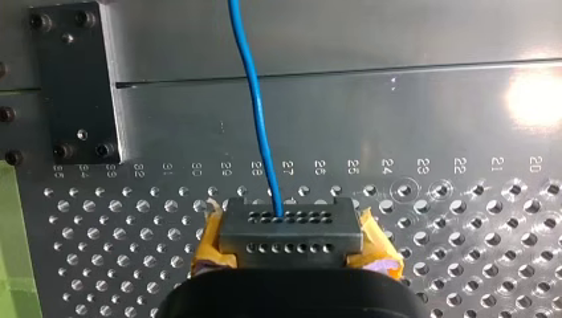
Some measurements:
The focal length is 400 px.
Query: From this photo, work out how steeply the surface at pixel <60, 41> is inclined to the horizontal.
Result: 5°
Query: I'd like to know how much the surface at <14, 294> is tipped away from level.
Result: 1°
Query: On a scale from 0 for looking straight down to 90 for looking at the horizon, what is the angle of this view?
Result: 15°
